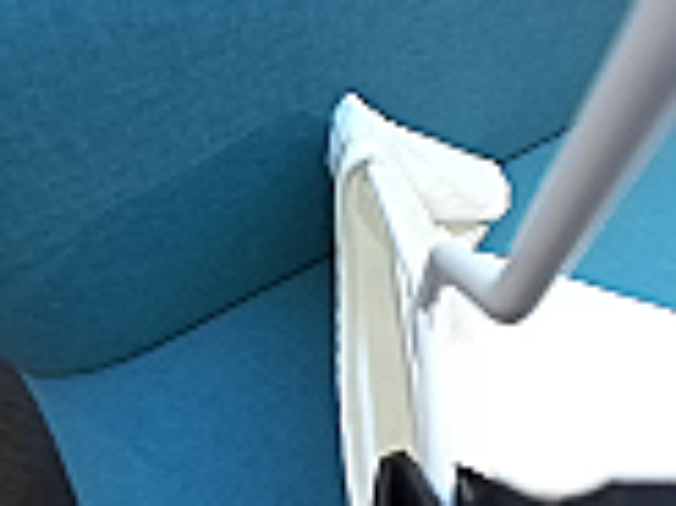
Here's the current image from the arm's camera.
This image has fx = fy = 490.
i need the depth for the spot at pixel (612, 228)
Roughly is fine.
Approximately 0.57 m
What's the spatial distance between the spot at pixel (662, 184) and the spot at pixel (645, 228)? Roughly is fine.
Approximately 0.09 m
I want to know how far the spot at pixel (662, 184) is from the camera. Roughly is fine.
Approximately 0.63 m
